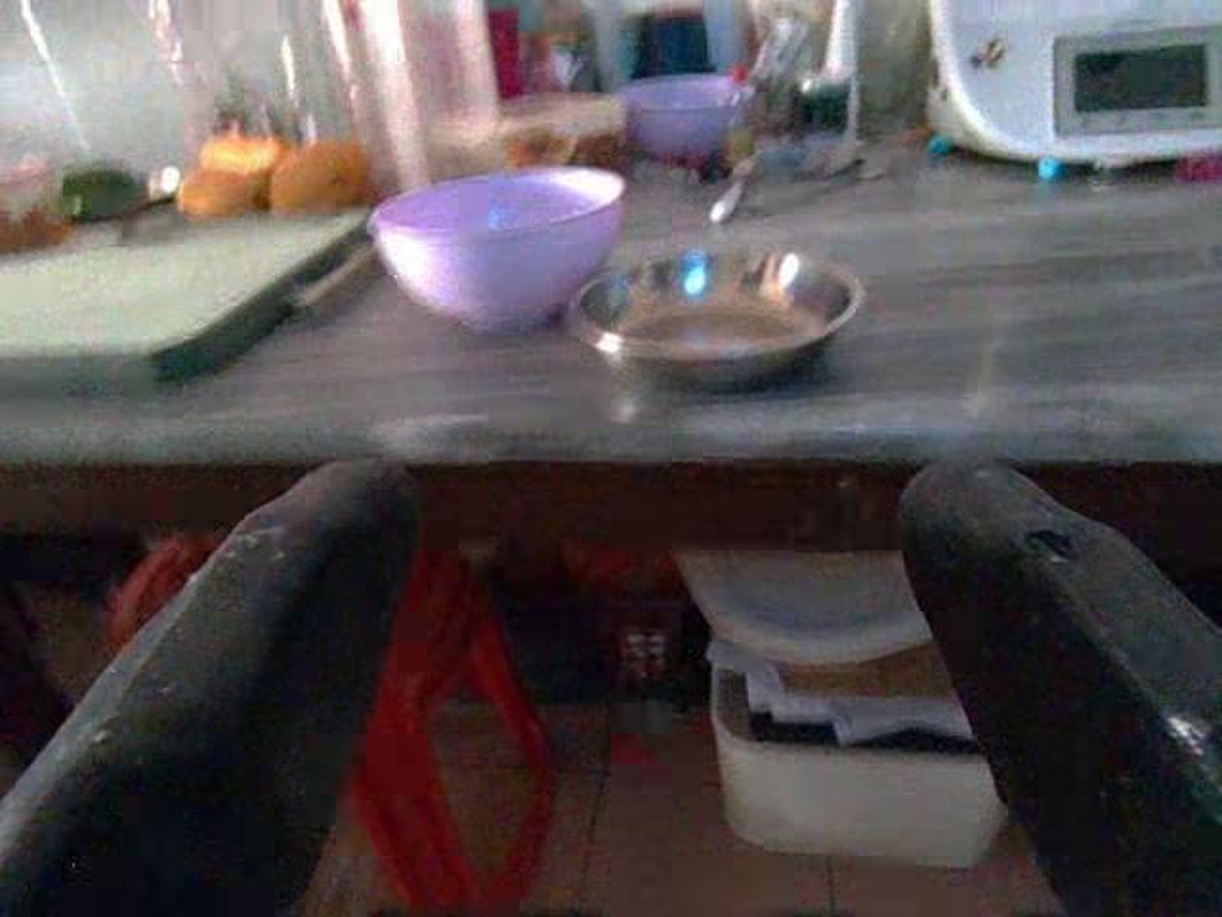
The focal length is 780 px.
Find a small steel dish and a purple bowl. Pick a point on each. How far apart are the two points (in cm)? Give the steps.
Small steel dish: at (701, 319), depth ~ 38.9 cm
Purple bowl: at (694, 113), depth ~ 71.0 cm
Gap across the image ~ 24.8 cm
Depth gap = 71.0 - 38.9 = 32.1 cm
Straight-line distance = sqrt(gap across the image**2 + depth gap**2) = sqrt(24.8**2 + 32.1**2) = 40.6 cm
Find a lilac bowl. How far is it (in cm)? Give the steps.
Position in the image: (503, 253)
Edge pixels: (387, 265), (616, 239)
Size in pixels = sqrt((616 - 387)**2 + (265 - 239)**2) = 230 px
True size ~ 12.0 cm
Distance from the camera = focal length * true size / size in pixels = 780 * 12.0 / 230 = 40.7 cm
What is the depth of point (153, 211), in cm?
67.4
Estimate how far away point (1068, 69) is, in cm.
60.5
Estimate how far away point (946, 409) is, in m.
0.313
